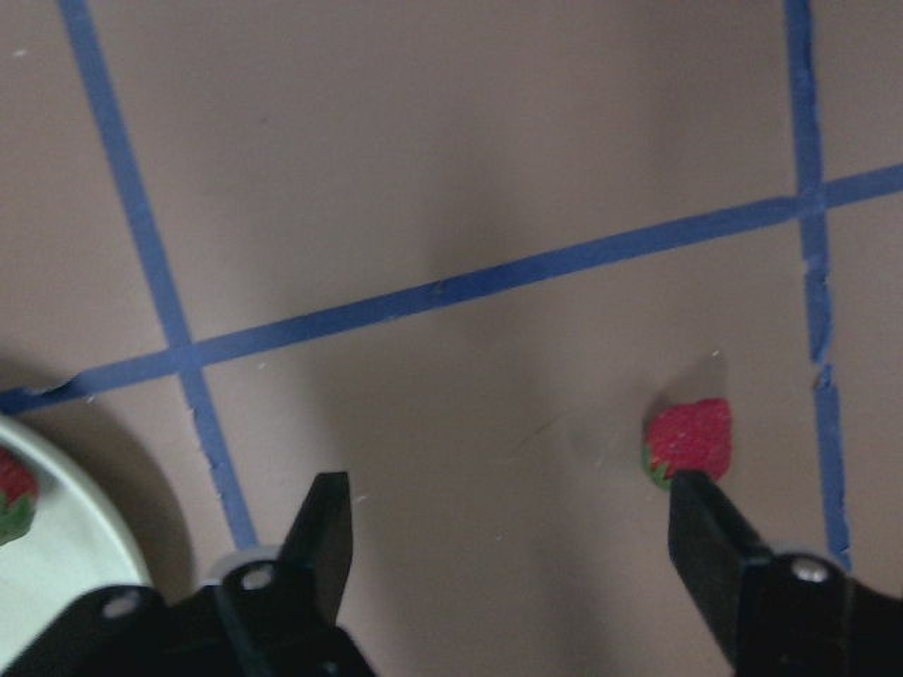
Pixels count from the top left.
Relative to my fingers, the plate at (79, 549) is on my left.
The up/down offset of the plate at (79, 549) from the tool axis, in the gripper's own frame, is 7 cm down.
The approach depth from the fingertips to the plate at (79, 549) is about 9 cm.
